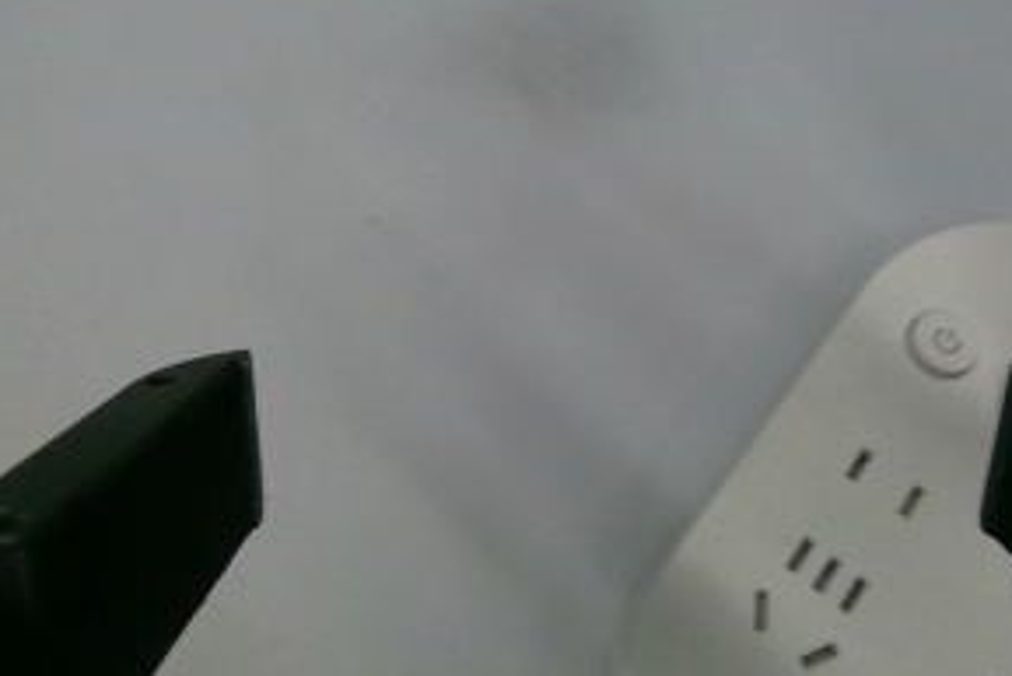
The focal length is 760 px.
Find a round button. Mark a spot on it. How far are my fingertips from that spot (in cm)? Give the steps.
Where the fingertips would meet: at (601, 362), depth ≈ 11.2 cm
Round button: at (943, 334), depth ≈ 17.3 cm
Forward = object depth - fingertip depth = 17.3 - 11.2 = 6.1 cm
Right of the fingertips ≈ 8.3 cm
Down from the fingertips ≈ -0.3 cm
Straight-line distance = √(forward² + right² + down²) = √(6.1² + 8.3² + (-0.3)²) = 10.3 cm
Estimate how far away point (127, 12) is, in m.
0.255
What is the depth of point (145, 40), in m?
0.250
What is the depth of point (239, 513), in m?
0.086
